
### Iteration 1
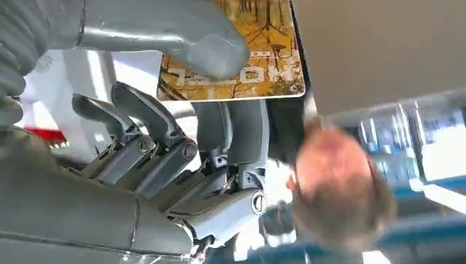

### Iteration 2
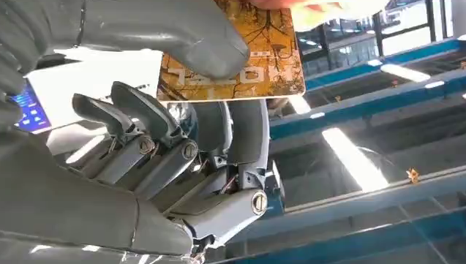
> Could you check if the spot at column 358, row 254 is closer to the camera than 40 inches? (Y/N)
N.
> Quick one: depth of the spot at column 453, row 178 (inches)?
93.1 inches.
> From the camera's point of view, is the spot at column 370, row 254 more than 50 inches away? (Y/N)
Y.
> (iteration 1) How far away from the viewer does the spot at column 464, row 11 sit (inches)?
11.5 inches.
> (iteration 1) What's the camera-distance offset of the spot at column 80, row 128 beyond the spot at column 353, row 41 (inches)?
34.2 inches.
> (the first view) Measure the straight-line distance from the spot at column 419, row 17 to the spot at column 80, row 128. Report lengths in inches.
45.2 inches.
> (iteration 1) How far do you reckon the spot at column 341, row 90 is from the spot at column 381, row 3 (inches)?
3.9 inches.
